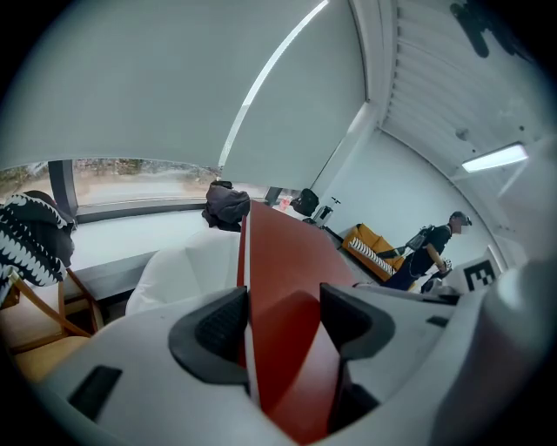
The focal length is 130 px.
Is the camera more than 100 centimeters away from the spot at (368, 208)? Answer in JSON.
Answer:
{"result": true}
Is the camera more than 100 centimeters away from the spot at (232, 104)? Answer in JSON.
Answer:
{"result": false}
Is the camera more than 20 centimeters away from the spot at (308, 322)? Answer in JSON.
Answer:
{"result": false}
Is the camera more than 5 centimeters away from the spot at (263, 230)? Answer in JSON.
Answer:
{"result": true}
Is the camera more than 10 centimeters away from the spot at (334, 293)? Answer in JSON.
Answer:
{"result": false}
Is the camera more than 50 centimeters away from the spot at (235, 208)? Answer in JSON.
Answer:
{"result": true}
